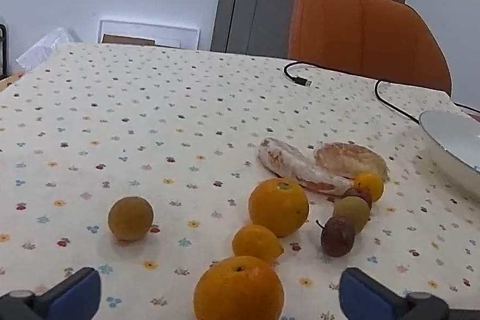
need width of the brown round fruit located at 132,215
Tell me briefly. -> Around 1.0 in across.
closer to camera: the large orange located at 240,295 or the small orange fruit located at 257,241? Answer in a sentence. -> The large orange is nearer.
